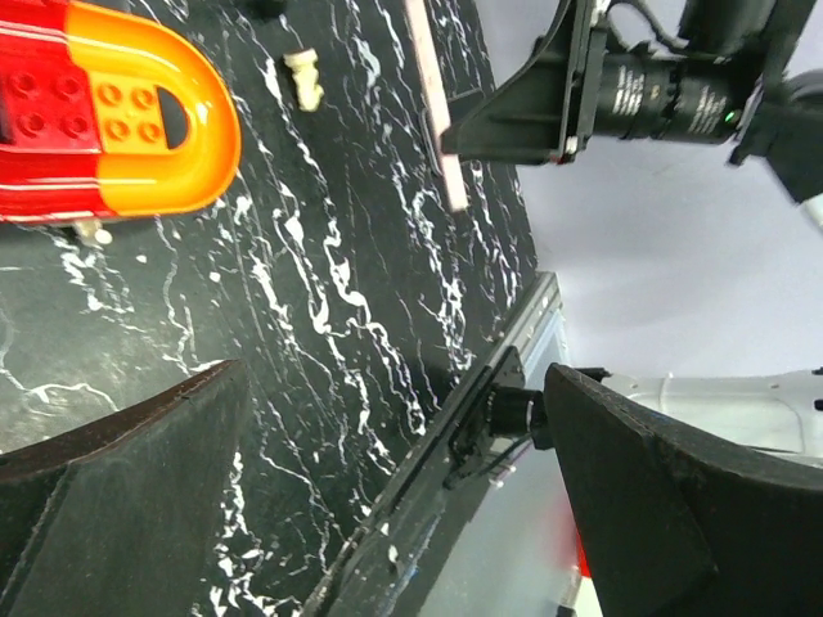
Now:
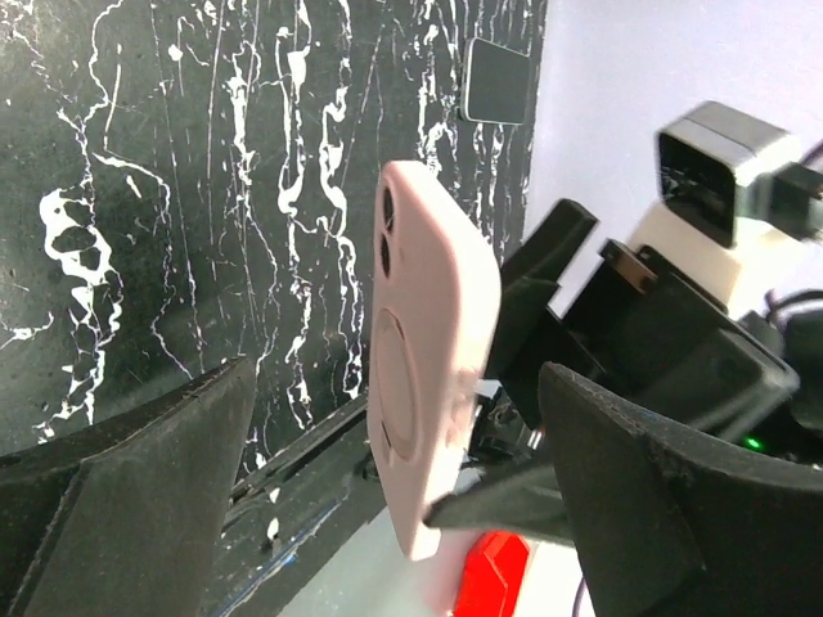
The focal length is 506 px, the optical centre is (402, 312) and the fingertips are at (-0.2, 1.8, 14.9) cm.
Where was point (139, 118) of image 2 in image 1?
[208, 331]
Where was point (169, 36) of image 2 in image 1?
[207, 269]
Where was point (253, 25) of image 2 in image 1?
[256, 223]
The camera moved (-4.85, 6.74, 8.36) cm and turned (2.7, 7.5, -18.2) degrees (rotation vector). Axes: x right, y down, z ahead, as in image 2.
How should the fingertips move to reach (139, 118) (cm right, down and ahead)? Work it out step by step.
Match in image 1: (208, 331)
Lens distortion: small
Without the rotation = (208, 331) rotated by (-2.7, -7.5, 18.2) degrees = (129, 280)
Parallax in y = 280 - 118 = 162 px
Pixels from centre = 280 - 312 = -32 px
Depth = (focal length * move down - pixels from centre * move ahead) / parallax = (506 * 6.74 - (-32) * 8.36) / 162 = (3410.44 - (-267.52)) / 162 = 3677.96 / 162 = 22.7 cm
Right of the camera: about -12.0 cm
Down from the camera: about -8.8 cm
Offset = (right, down, depth) - fingertips = (-12.0, -8.8, 22.7) - (-0.2, 1.8, 14.9) = (-11.8, -10.6, 7.8) cm
Between the fingers? no
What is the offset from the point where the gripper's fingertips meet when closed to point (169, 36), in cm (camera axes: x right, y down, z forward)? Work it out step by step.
Match in image 1: (207, 269)
Lens distortion: small
Without the rotation = (207, 269) rotated by (-2.7, -7.5, 18.2) degrees = (150, 218)
Parallax in y = 218 - 36 = 182 px
Pixels from centre = 218 - 312 = -94 px
Depth = (focal length * move down - pixels from centre * move ahead) / parallax = (506 * 6.74 - (-94) * 8.36) / 182 = (3410.44 - (-785.84)) / 182 = 4196.28 / 182 = 23.1 cm
Right of the camera: about -10.8 cm
Down from the camera: about -12.8 cm
Offset = (right, down, depth) - fingertips = (-10.8, -12.8, 23.1) - (-0.2, 1.8, 14.9) = (-10.6, -14.6, 8.2) cm
Between the fingers? no
